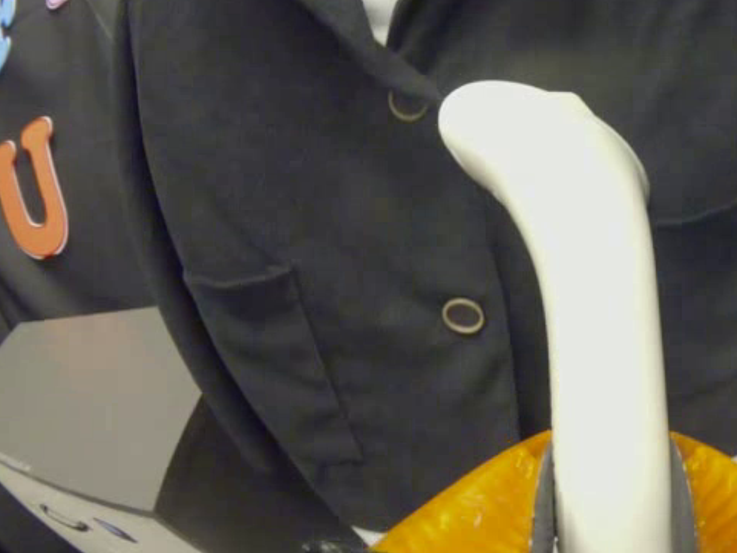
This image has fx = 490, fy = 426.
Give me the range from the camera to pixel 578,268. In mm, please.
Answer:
120
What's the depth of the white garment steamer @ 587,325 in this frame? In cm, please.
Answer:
11.5
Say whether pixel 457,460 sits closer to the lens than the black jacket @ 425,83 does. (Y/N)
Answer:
N
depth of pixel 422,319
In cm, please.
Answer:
25.1
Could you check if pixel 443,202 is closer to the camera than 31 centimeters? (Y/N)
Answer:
Y
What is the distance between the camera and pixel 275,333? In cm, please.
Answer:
27.2
